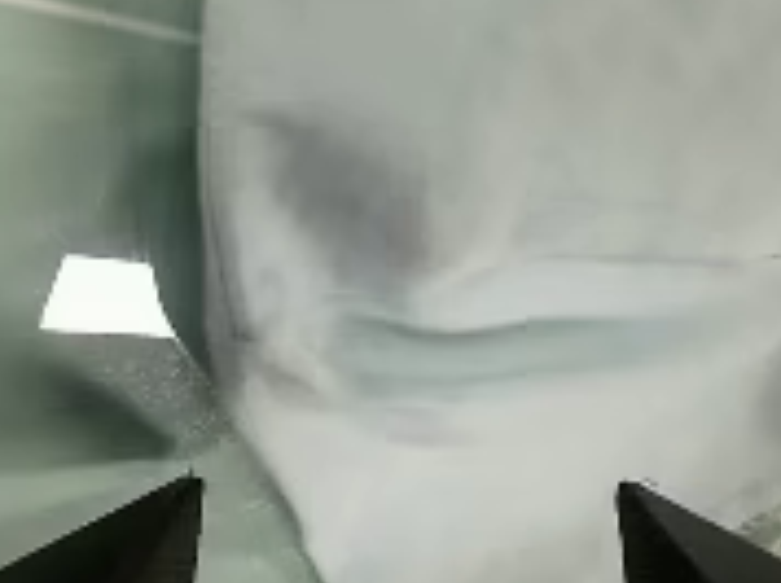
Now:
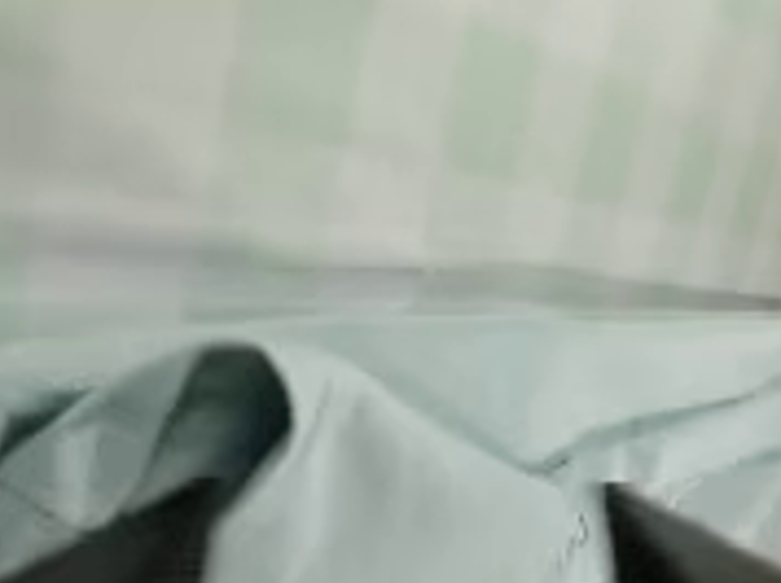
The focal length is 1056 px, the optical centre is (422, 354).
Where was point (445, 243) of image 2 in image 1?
out of view
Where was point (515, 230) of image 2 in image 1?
out of view
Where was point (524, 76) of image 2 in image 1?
out of view
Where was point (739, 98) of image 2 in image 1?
out of view
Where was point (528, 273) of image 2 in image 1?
out of view
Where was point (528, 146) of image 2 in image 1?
out of view
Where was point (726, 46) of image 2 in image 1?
out of view
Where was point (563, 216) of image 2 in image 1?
out of view
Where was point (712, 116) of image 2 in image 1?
out of view
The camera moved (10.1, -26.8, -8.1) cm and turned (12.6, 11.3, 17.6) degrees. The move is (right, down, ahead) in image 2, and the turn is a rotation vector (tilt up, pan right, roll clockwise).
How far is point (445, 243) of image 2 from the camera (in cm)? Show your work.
Same point in image 1: out of view, so can't triangulate
Estimated depth ≈ 29.4 cm
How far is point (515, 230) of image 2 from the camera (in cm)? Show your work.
Same point in image 1: out of view, so can't triangulate
Estimated depth ≈ 32.2 cm
